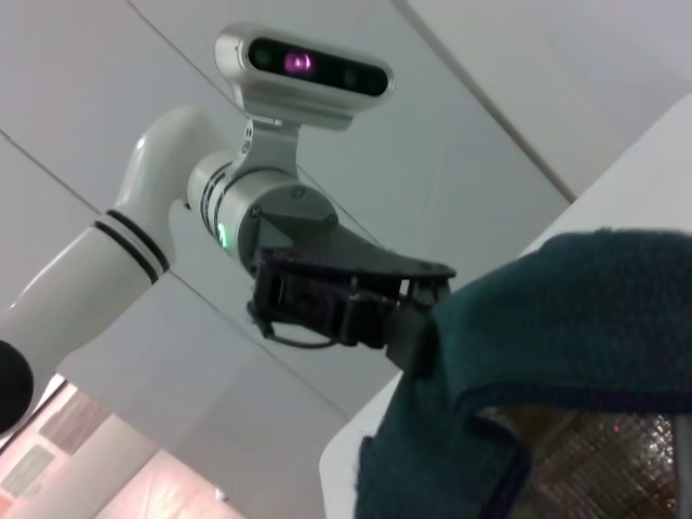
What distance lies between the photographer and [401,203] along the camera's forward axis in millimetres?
1336

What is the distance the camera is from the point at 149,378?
1.409 m

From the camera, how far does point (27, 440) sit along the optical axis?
441.1 centimetres

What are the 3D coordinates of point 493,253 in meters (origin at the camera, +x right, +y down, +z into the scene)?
(0.298, -0.018, 1.392)

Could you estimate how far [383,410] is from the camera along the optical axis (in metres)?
0.723

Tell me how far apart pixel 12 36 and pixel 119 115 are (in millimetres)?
214

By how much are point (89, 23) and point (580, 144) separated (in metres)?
0.870

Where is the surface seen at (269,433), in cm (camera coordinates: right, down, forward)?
(-18.8, 38.6, 148.3)

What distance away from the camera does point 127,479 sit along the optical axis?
10.507 feet

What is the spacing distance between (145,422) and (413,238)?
0.713m

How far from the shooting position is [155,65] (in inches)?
46.82

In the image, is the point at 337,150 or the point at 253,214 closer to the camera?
the point at 253,214

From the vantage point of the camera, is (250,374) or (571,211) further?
(250,374)

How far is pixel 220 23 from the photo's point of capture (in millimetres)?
1177

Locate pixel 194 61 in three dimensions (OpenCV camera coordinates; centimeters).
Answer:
(-28.8, -36.4, 119.4)

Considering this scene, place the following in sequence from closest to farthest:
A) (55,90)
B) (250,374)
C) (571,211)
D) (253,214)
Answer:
(253,214) → (571,211) → (55,90) → (250,374)

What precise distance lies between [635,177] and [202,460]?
1.164 m

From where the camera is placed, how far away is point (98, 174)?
1242mm

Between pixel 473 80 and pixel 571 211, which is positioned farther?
pixel 473 80

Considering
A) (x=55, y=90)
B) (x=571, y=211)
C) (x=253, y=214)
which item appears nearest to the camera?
(x=253, y=214)

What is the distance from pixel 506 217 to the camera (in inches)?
53.85

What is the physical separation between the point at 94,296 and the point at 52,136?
0.903 metres

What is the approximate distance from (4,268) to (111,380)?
312mm
